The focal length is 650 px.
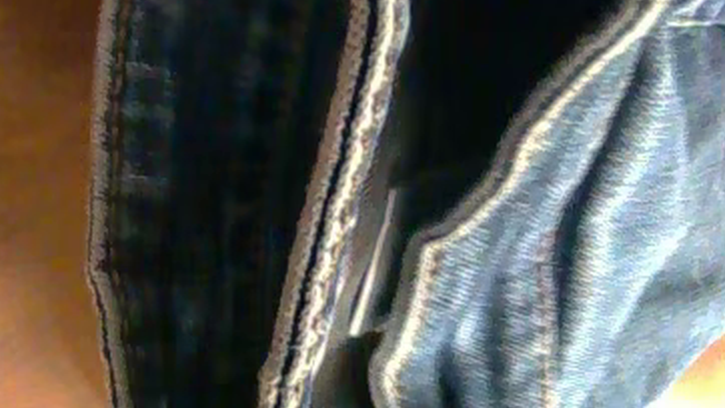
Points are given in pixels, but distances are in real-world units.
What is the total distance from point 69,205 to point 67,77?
0.026 metres

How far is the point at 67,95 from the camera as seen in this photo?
120 mm

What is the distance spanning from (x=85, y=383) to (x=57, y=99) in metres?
0.067

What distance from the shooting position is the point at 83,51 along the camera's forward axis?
0.119m

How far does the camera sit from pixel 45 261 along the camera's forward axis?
128 millimetres

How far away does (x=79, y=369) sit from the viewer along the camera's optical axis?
0.465 ft

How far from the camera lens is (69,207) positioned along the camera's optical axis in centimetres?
12.7

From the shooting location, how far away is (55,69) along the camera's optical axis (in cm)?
11.7

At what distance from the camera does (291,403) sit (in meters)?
0.077

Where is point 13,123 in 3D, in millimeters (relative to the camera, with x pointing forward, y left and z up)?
(114, 66, 15)

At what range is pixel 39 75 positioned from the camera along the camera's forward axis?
11.5 centimetres

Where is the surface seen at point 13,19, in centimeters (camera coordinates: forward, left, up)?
(10.9, 6.2, 3.3)

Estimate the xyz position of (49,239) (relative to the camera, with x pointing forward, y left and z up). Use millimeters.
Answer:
(127, 64, -7)

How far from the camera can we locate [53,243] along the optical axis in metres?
0.127
